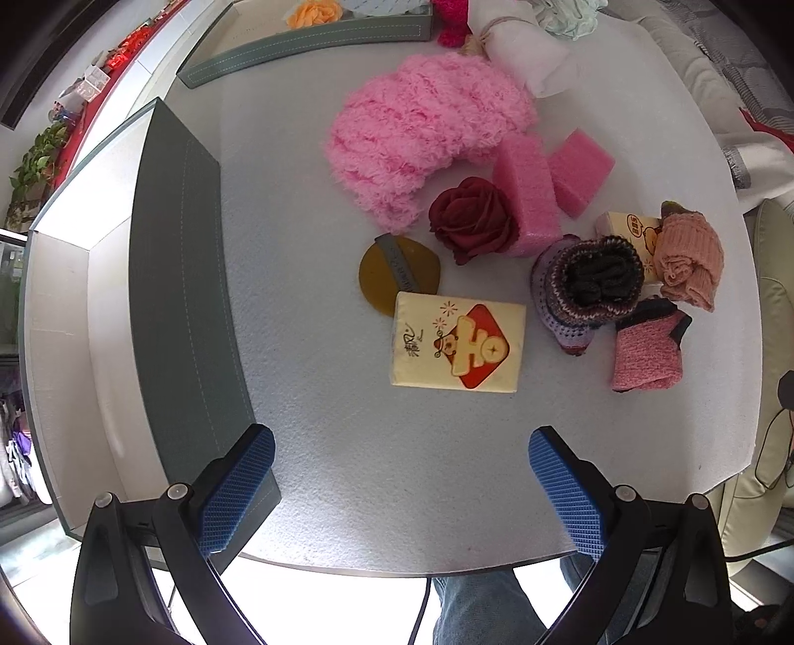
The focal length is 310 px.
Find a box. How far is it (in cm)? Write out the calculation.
Pixel: (447, 343)
Endpoints: (393, 338), (522, 349)
Size in pixels = √((522 − 393)² + (349 − 338)²) = 129 px
Real size ≈ 7.8 cm
Distance from the camera = focal length × real size ÷ size in pixels = 310 × 7.8 ÷ 129 = 18.7 cm
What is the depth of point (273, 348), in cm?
20.0
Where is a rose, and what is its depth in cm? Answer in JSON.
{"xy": [472, 220], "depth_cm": 16.4}
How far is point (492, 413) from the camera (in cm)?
19.4
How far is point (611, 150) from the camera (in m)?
0.199
